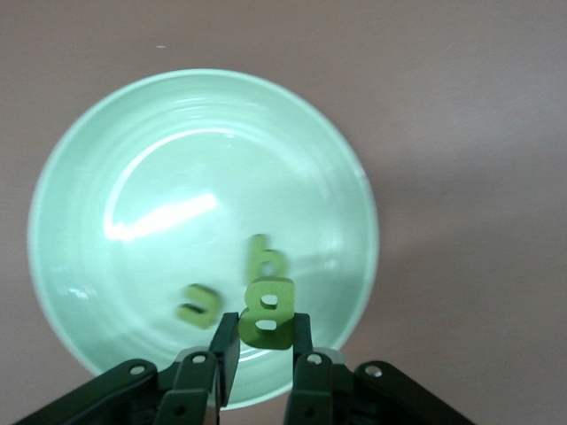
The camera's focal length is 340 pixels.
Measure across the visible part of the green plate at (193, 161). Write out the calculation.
Physical size ≈ 19.6 cm
Edges: (29, 236), (371, 195)
Size in pixels = sqrt((371 - 29)^2 + (236 - 195)^2) = 344 px
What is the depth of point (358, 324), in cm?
22.9
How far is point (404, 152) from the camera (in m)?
0.23
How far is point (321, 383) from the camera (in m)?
0.10
